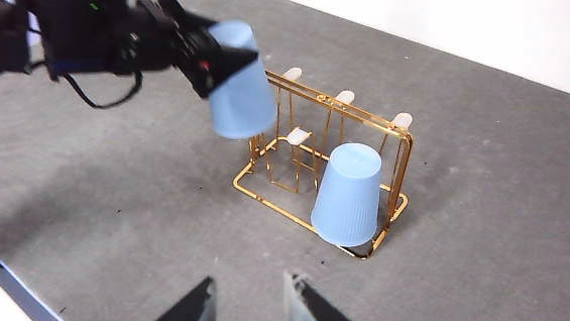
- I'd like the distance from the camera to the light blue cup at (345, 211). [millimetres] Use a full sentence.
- The depth of the light blue cup at (345, 211) is 506 millimetres.
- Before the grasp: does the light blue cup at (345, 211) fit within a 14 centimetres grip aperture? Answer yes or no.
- Yes
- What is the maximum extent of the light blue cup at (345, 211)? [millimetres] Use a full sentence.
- Measured end to end, the light blue cup at (345, 211) is approximately 123 millimetres.
